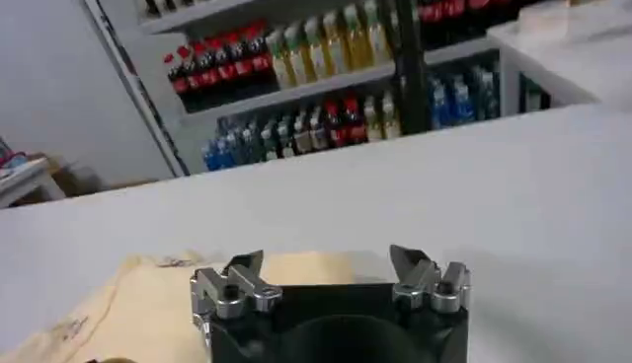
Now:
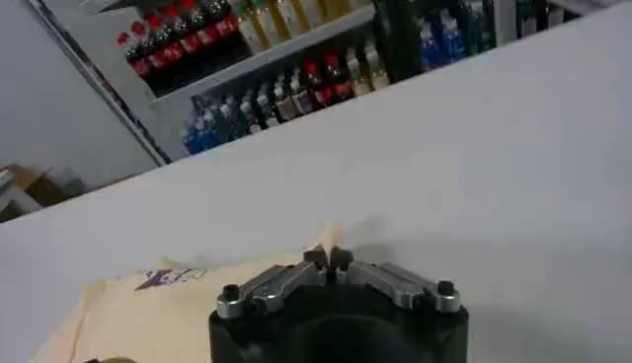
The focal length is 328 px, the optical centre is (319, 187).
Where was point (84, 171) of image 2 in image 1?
[104, 169]
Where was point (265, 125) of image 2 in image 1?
[281, 154]
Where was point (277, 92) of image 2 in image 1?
[297, 125]
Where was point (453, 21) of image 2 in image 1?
[465, 87]
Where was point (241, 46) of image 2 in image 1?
[271, 81]
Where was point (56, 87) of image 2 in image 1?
[98, 90]
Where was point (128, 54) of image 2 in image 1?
[171, 73]
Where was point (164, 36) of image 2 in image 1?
[205, 62]
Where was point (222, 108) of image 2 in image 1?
[244, 131]
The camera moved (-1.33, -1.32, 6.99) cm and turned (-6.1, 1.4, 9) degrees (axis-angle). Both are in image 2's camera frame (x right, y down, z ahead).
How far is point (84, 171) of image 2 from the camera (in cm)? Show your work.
Same point in image 1: (104, 169)
Lens distortion: small
Without the rotation = (104, 169) rotated by (6.1, -1.4, -9) degrees = (88, 169)
Disparity in x = 88 - 84 = 4 px, too small to triangulate
Depth by eye ~ 223.5 cm
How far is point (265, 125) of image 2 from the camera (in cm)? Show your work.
Same point in image 1: (281, 154)
Lens distortion: small
Without the rotation = (281, 154) rotated by (6.1, -1.4, -9) degrees = (265, 125)
Disparity in x = 265 - 265 = 0 px, too small to triangulate
Depth by eye ~ 131.4 cm
